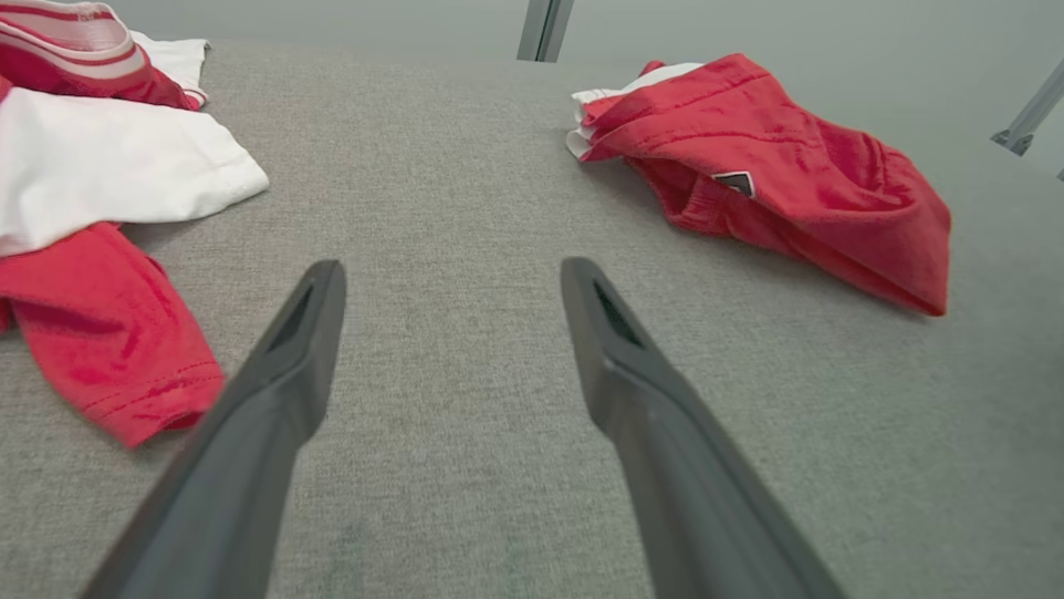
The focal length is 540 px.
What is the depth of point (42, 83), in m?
0.239
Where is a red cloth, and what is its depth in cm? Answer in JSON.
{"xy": [770, 176], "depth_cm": 24.9}
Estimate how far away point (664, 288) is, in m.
0.251
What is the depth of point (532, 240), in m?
0.259
